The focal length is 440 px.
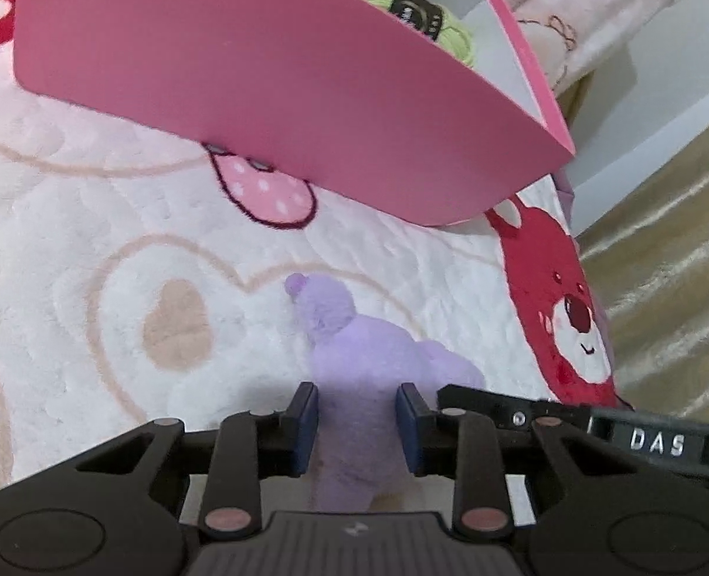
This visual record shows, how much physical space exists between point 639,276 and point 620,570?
0.732 metres

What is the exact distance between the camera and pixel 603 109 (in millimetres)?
682

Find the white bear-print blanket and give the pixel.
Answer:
(56,281)

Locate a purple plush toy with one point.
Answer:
(349, 363)

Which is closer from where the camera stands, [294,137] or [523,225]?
[294,137]

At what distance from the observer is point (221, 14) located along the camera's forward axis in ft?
0.432

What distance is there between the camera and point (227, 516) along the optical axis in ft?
0.208

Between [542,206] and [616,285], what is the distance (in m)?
0.348

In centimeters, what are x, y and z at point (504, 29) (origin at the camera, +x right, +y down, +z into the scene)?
(12.3, -21.4, 30.1)

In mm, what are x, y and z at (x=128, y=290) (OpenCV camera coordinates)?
(-92, 1, 163)

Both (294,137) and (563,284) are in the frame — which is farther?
(563,284)

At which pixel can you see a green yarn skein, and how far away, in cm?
(402, 6), 27.1 cm

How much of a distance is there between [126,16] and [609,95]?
80.8cm

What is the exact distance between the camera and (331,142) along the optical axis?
205 millimetres

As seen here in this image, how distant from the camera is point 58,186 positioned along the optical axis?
0.157 m

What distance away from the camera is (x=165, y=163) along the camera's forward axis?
0.189m

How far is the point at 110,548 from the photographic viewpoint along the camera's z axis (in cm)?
5.0

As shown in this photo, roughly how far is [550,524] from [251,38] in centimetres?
17.2

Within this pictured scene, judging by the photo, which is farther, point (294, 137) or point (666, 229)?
point (666, 229)

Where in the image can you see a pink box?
(243, 58)

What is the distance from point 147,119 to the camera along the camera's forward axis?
0.180 metres
